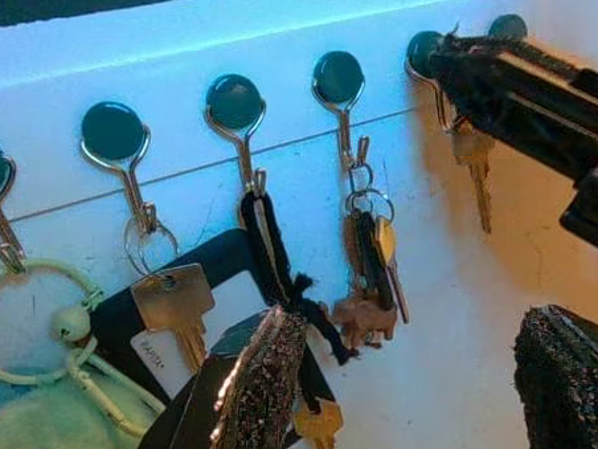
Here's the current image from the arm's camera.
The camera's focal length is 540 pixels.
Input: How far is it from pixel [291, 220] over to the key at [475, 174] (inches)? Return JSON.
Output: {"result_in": 3.6}
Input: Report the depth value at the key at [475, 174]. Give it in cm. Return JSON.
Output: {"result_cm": 24.7}
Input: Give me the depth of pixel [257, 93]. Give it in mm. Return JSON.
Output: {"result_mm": 200}
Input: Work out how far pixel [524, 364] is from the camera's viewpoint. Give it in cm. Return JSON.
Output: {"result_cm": 10.0}
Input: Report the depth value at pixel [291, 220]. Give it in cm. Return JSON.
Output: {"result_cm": 22.0}
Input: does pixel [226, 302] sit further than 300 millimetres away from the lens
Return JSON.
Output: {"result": false}
